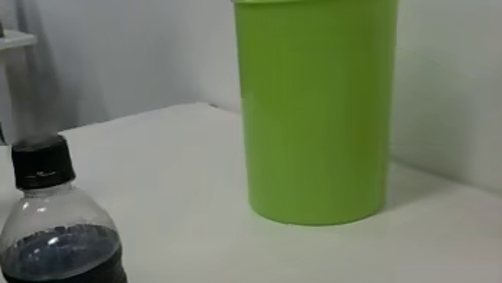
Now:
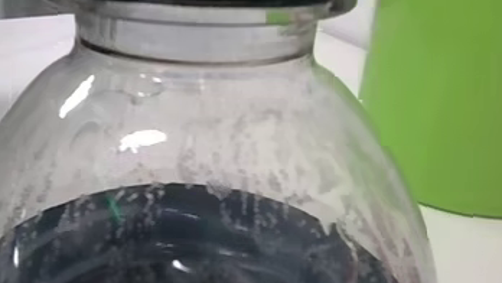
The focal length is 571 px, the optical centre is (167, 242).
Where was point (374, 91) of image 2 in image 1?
[250, 161]
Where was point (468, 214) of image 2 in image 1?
[315, 225]
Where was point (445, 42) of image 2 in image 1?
[274, 130]
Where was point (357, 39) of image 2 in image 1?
hidden
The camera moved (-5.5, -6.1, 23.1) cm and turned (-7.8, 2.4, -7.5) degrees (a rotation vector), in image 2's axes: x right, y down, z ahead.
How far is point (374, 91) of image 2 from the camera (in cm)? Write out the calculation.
Same point in image 1: (250, 161)
Lens distortion: small
With the camera's turn undone = (250, 161) rotated by (7.8, -2.4, 7.5) degrees = (243, 91)
Shift in x = 243 − 374 = -131 px
Pixels from centre = 243 − 167 = 76 px
Depth = (focal length × move right − pixels from centre × move ahead) / shift = (571 × (-5.5) − 76 × 23.1) / (-131) = (-3140.5 − 1755.6) / (-131) = -4896.1 / (-131) = 37.4 cm
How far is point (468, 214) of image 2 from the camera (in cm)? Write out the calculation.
Same point in image 1: (315, 225)
Lens distortion: small
With the camera's turn undone = (315, 225) rotated by (7.8, -2.4, 7.5) degrees = (297, 165)
Shift in x = 297 − 468 = -171 px
Pixels from centre = 297 − 167 = 130 px
Depth = (focal length × move right − pixels from centre × move ahead) / shift = (571 × (-5.5) − 130 × 23.1) / (-171) = (-3140.5 − 3003) / (-171) = -6143.5 / (-171) = 35.9 cm
